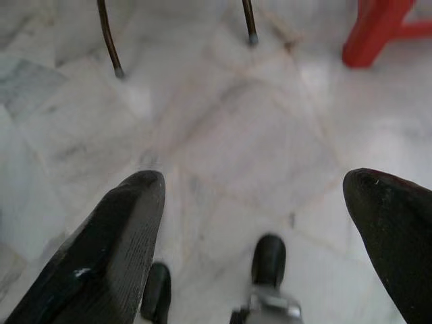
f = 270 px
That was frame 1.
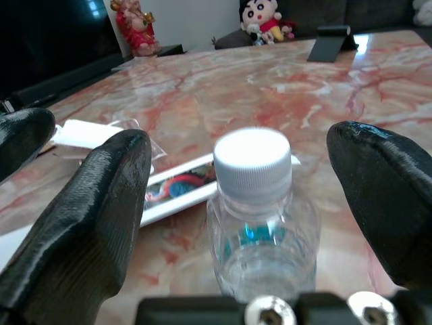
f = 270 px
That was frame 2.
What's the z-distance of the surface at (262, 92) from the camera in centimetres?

52.0

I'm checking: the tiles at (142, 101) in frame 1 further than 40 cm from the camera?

Yep

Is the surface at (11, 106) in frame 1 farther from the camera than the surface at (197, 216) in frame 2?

Yep

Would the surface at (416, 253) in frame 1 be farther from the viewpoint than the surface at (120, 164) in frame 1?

Nope

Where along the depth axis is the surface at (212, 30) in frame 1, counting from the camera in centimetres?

85.6

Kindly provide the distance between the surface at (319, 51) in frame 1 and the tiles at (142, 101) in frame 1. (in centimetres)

54.1

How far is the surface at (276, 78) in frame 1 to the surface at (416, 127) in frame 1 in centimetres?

37.6

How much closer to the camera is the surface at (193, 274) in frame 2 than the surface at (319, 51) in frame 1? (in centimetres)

55.7

